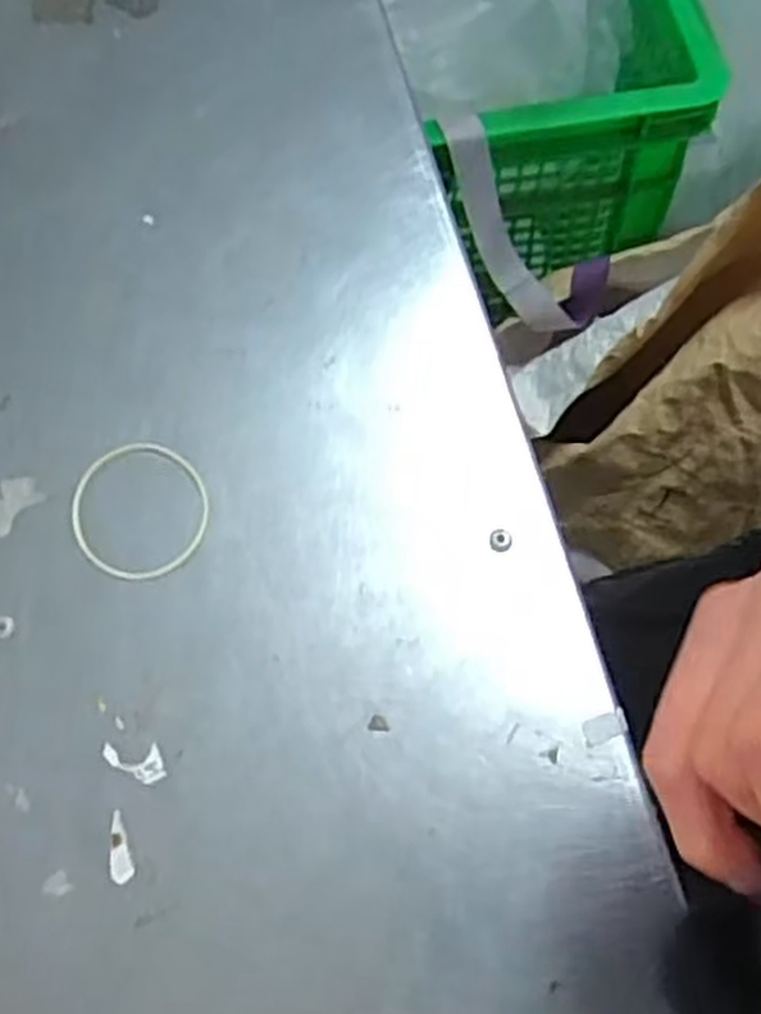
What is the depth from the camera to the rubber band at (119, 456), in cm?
39.6
